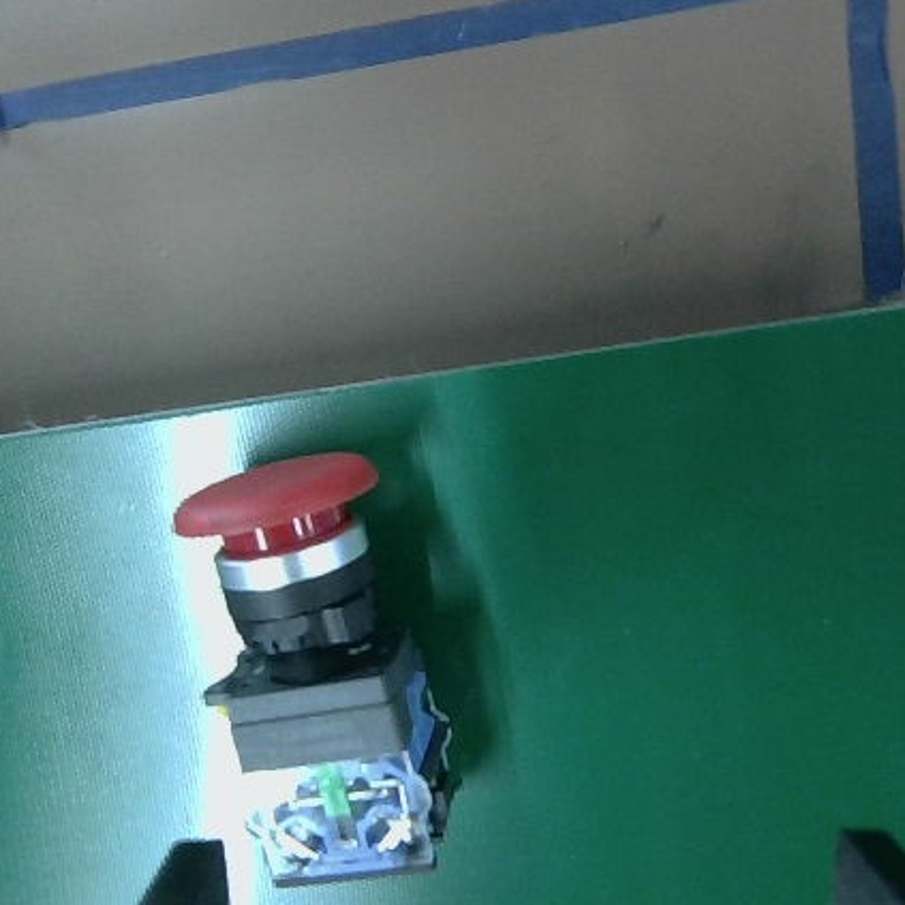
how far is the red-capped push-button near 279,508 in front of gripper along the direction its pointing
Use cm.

Estimated 2.8 centimeters.

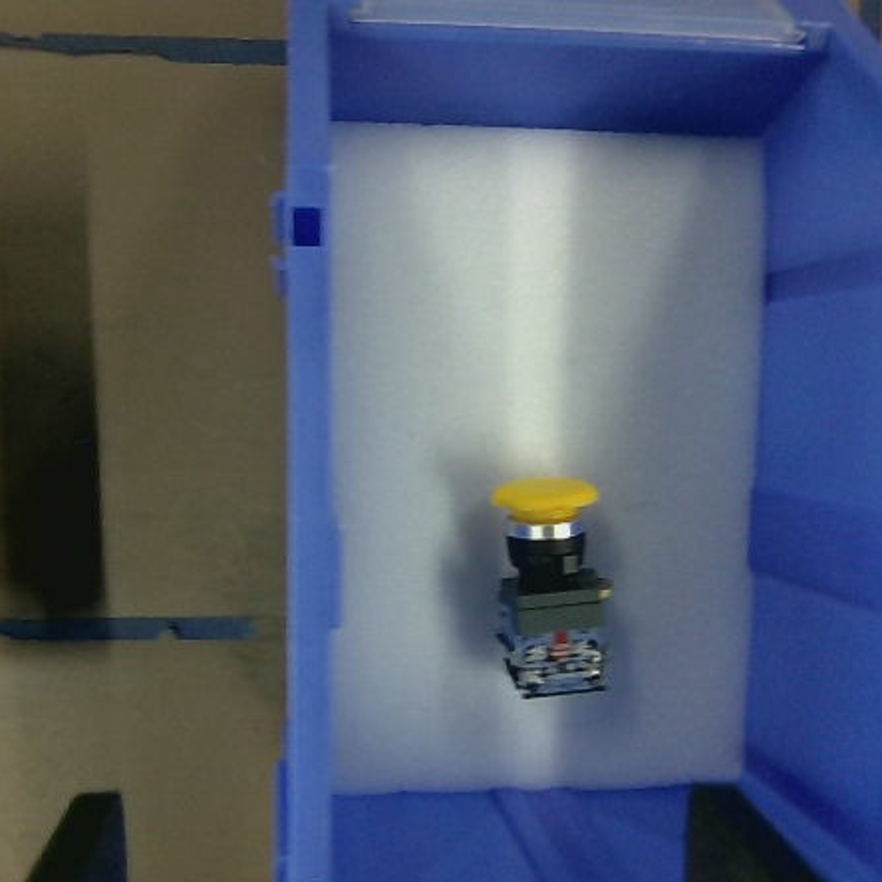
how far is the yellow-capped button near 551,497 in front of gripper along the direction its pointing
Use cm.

Estimated 19.3 centimeters.

